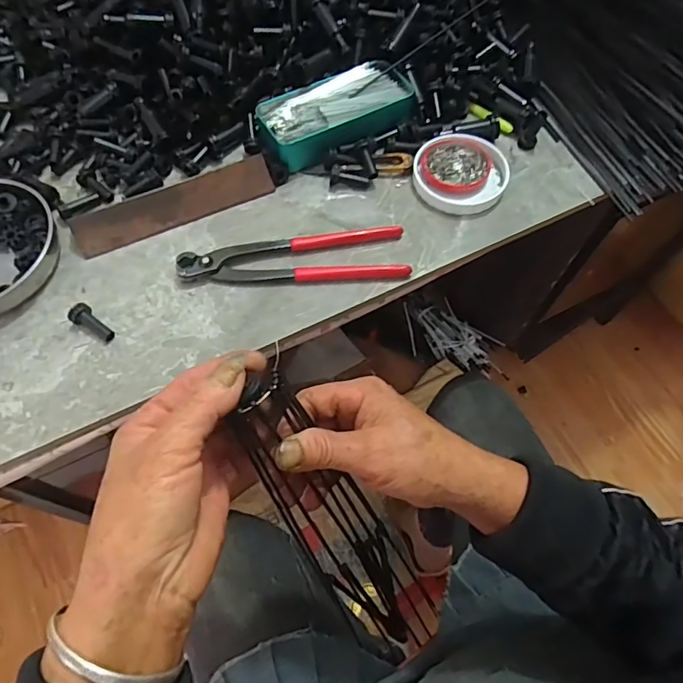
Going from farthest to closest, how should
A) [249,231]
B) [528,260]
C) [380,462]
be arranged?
1. [528,260]
2. [249,231]
3. [380,462]

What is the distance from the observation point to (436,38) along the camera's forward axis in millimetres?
513

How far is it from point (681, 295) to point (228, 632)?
1.200 metres

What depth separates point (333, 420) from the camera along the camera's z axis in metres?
0.319

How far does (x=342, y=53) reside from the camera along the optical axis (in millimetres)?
497

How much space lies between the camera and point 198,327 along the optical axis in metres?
0.420

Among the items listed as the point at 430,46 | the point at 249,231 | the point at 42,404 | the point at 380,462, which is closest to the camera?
the point at 380,462

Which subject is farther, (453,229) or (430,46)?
(430,46)

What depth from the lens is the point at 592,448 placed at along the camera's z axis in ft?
4.046

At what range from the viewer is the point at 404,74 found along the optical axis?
1.674 ft

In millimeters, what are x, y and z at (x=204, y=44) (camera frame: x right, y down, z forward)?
(-132, -287, 487)

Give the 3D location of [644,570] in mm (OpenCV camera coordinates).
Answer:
(169, 128, 285)

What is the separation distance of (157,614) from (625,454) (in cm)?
126.9

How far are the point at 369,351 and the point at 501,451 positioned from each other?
0.693 meters

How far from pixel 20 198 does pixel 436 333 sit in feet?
3.113

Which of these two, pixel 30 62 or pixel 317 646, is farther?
pixel 30 62

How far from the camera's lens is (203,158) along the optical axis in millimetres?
495

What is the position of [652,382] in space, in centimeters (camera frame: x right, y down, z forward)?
(77.4, 10.1, 126.9)

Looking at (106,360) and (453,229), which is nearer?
(106,360)

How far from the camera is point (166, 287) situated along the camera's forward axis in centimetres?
43.8

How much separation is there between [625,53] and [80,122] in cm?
55.6

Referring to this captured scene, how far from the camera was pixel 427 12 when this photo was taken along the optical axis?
21.27 inches

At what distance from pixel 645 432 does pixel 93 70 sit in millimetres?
1318
